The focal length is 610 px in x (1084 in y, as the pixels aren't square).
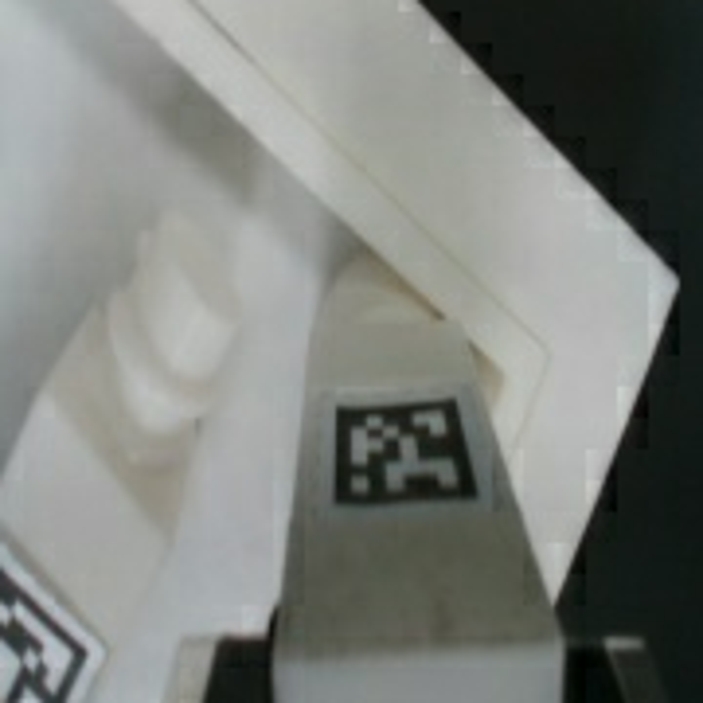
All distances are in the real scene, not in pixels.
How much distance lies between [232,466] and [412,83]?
0.07 metres

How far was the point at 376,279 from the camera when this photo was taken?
0.13 meters

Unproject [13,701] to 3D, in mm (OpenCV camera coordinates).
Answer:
(-71, 41, 132)

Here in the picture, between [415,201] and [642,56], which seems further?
[642,56]

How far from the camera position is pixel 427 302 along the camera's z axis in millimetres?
127

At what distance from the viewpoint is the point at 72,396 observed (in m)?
0.12

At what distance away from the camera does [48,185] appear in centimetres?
14.3

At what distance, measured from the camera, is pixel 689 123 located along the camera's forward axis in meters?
0.15

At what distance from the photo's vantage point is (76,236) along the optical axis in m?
0.14

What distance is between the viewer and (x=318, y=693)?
0.210ft

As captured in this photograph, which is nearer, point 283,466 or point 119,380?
point 119,380

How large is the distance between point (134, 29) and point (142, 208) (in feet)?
0.07

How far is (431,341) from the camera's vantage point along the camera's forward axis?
12.1 cm

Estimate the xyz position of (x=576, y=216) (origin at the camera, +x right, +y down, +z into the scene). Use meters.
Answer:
(0.046, -0.015, 0.124)

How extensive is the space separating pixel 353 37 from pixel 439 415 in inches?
1.82

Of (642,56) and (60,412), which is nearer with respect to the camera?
(60,412)

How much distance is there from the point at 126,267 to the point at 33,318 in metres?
0.02

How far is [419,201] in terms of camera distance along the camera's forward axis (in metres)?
0.12

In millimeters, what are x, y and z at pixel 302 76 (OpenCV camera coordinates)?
(-9, -29, 116)

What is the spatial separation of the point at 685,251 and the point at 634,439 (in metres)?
0.03

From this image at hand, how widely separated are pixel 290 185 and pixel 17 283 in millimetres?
65
